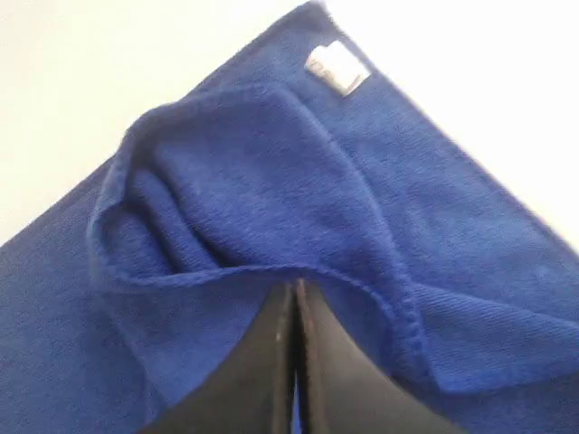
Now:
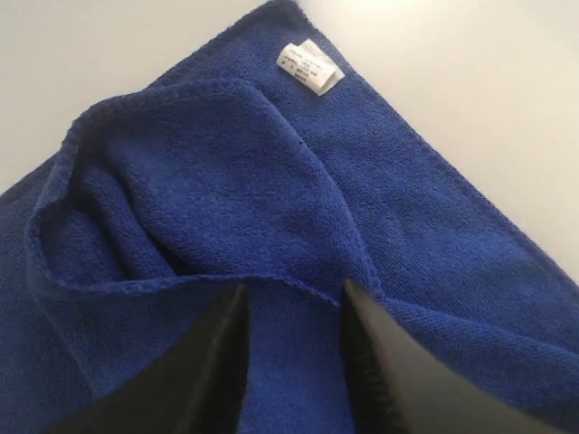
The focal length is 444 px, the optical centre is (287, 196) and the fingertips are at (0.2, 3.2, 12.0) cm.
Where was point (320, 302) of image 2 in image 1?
[351, 288]
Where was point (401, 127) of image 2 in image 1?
[422, 122]
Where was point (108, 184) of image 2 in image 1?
[156, 188]
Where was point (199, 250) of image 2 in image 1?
[239, 244]
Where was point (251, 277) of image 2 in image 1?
[288, 267]
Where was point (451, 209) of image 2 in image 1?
[471, 198]
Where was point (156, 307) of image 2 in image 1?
[204, 297]
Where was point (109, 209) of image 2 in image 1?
[157, 210]
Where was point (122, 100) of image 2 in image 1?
[168, 109]
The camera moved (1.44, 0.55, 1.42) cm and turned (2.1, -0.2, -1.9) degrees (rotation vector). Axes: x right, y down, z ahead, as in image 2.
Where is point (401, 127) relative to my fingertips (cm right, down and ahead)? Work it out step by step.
In image 1: (422, 122)
Lens distortion: small
With the camera's turn undone = (422, 122) rotated by (-2.1, 0.2, 1.9) degrees = (425, 143)
Parallax in x = 425 - 401 = 24 px
Pixels from centre = 425 - 287 = 138 px
Depth = (focal length * move right - pixels from centre * move ahead) / parallax = (444 * 1.44 - 138 * 1.42) / 24 = (639.36 - 195.96) / 24 = 443.4 / 24 = 18.5 cm
Right of the camera = (x - centre x) * depth / focal length = (401 - 287) * 18.5 / 444 = 4.8 cm
Down from the camera = (y - centre y) * depth / focal length = (127 - 196) * 18.5 / 444 = -2.9 cm
Offset = (right, down, depth) - fingertips = (4.8, -2.9, 18.5) - (0.2, 3.2, 12.0) = (4.6, -6.1, 6.5) cm
Would the fingertips close on that exact spot? no
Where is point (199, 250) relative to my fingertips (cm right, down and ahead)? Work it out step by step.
In image 1: (239, 244)
Lens distortion: small
With the camera's turn undone = (239, 244) rotated by (-2.1, 0.2, 1.9) degrees = (239, 259)
Parallax in x = 239 - 199 = 40 px
Pixels from centre = 239 - 287 = -48 px
Depth = (focal length * move right - pixels from centre * move ahead) / parallax = (444 * 1.44 - (-48) * 1.42) / 40 = (639.36 - (-68.16)) / 40 = 707.52 / 40 = 17.7 cm
Right of the camera = (x - centre x) * depth / focal length = (199 - 287) * 17.7 / 444 = -3.5 cm
Down from the camera = (y - centre y) * depth / focal length = (250 - 196) * 17.7 / 444 = 2.2 cm
Offset = (right, down, depth) - fingertips = (-3.5, 2.2, 17.7) - (0.2, 3.2, 12.0) = (-3.7, -1.0, 5.7) cm
Would the fingertips close on that exact spot? no
